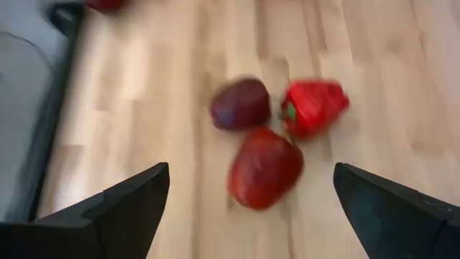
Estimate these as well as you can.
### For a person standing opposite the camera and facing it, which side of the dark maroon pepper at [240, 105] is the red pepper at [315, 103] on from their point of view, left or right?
left

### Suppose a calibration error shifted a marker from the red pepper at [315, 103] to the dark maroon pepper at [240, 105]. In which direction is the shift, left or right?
left

